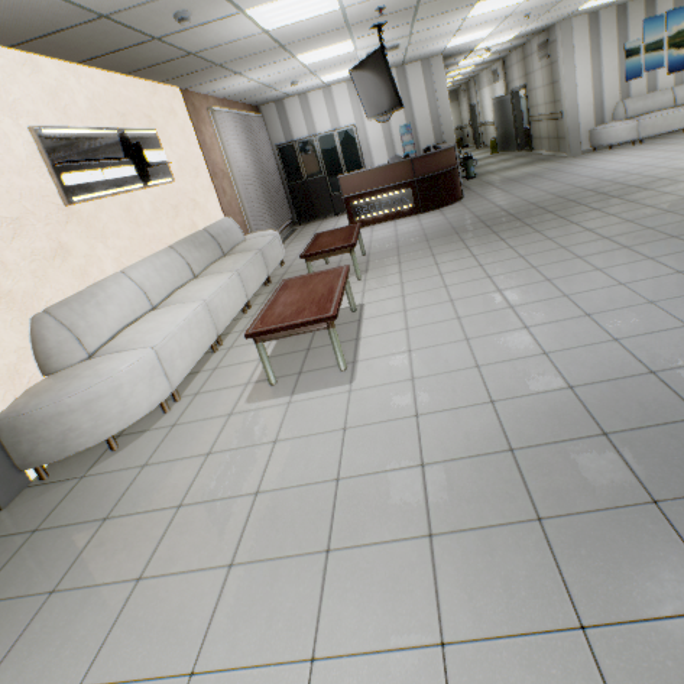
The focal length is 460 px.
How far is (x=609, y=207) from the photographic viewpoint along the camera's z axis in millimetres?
6539

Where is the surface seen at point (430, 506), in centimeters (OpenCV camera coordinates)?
(45, 83, 236)

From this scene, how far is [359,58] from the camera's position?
8863 millimetres

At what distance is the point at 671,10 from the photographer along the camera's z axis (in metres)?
10.6

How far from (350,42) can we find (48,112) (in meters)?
4.96

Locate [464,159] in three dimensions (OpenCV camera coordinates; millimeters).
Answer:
(3536, -5240, 12861)

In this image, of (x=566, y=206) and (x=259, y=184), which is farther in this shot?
(x=259, y=184)

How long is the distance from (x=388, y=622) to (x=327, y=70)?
10210 millimetres

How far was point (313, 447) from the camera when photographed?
10.2ft

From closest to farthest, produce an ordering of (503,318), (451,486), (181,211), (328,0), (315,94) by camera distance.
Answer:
(451,486) → (503,318) → (328,0) → (181,211) → (315,94)

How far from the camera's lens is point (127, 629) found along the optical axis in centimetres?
222

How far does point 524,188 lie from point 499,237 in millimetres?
3877

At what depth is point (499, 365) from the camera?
134 inches

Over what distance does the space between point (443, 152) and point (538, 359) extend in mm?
7564

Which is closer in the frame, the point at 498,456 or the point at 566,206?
the point at 498,456

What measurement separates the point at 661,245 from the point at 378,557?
455 centimetres

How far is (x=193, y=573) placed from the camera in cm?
241

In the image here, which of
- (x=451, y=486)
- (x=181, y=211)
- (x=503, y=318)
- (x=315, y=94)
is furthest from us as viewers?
(x=315, y=94)

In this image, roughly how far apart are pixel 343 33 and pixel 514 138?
12280 millimetres

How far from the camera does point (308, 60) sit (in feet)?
26.2

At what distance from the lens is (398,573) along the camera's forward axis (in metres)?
2.07

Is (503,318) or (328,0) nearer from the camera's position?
(503,318)

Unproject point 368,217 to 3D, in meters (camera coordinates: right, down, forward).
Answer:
(0.58, -2.75, 10.02)
